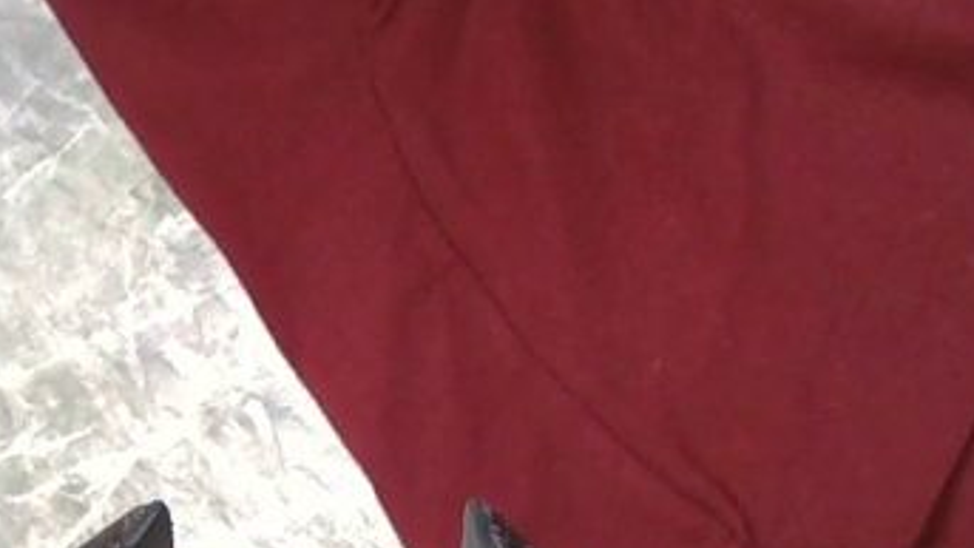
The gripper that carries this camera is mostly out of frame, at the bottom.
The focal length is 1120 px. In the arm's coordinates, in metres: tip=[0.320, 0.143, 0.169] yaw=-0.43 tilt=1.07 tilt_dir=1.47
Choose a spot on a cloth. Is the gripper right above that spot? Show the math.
Cloth: at (699, 126)
Spot straight below the gripper: (650, 528)
Error right in the image ≈ 0.017 m
Error up in the image ≈ 0.100 m
Image right, in the arm's axes = (cos(yaw), sin(yaw)) = (cos(-0.43), sin(-0.43)) = (0.909, -0.417)
Image up, in the arm's axes = (-sin(yaw), cos(yaw)) = (0.417, 0.909)
Move = error right × image right + error up × image up = 0.017 × (0.909, -0.417) + 0.100 × (0.417, 0.909) = (0.057, 0.084) m
Target = tip + move = (0.320, 0.143) + (0.057, 0.084) = (0.377, 0.227) m
Length of the move = √(0.057² + 0.084²) = 0.102 m
Lined up (within 0.02 m)? 0.102 ≥ 0.02, so no
